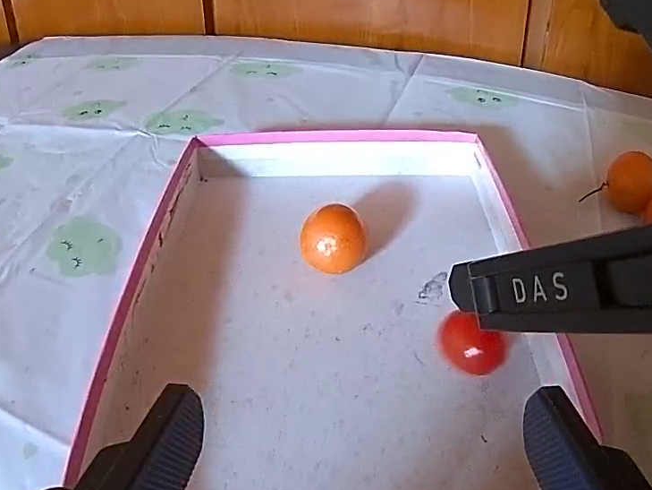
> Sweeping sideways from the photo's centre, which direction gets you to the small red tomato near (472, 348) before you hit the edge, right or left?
right
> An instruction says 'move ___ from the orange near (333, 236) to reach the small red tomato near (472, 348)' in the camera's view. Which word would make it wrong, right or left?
left
